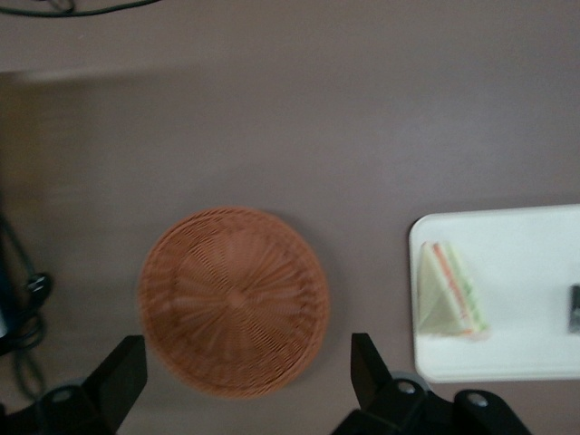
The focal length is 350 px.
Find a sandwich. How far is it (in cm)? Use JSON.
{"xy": [450, 292], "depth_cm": 54.9}
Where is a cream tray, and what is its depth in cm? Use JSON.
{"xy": [521, 349], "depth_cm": 54.5}
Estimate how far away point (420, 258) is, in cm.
55.0
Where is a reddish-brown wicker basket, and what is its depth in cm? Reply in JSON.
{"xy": [234, 301], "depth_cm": 57.1}
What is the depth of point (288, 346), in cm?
55.3
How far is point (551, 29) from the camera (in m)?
0.519
